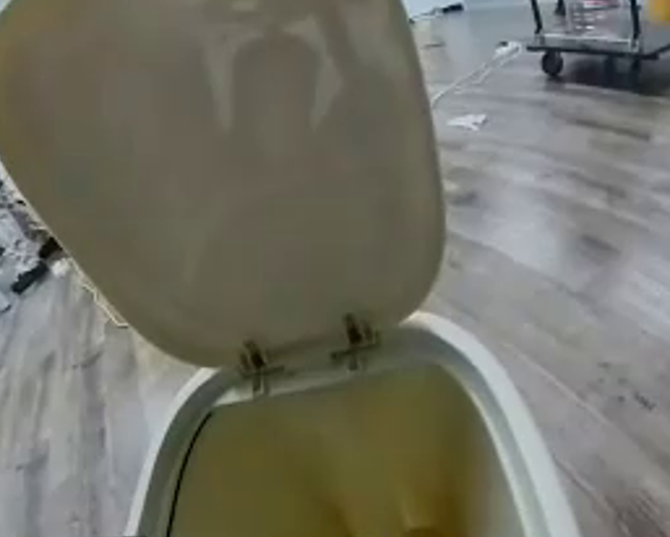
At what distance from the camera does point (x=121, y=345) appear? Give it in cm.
111.1 centimeters.
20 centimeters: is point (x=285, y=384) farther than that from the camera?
Yes.
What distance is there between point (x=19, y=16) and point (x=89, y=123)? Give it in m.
0.058 meters.
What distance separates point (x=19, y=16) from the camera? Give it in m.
0.121 meters.
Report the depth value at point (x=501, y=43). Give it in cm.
275.2 centimeters.
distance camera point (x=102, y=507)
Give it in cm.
62.7 centimeters.
